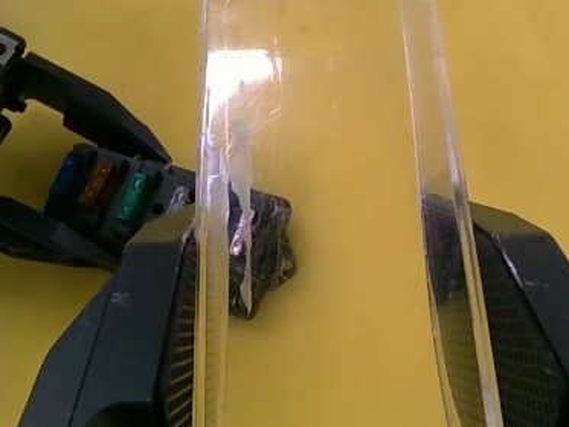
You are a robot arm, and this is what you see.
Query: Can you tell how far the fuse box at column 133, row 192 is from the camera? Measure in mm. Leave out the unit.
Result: 223
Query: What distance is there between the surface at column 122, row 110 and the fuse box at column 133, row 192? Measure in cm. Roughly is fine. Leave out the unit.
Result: 4
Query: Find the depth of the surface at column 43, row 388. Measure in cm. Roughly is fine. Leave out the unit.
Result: 6
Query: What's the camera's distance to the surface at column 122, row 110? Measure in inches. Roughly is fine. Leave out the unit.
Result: 9
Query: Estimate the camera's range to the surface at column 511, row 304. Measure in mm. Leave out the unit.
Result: 72
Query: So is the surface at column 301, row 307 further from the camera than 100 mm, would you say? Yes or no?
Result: No
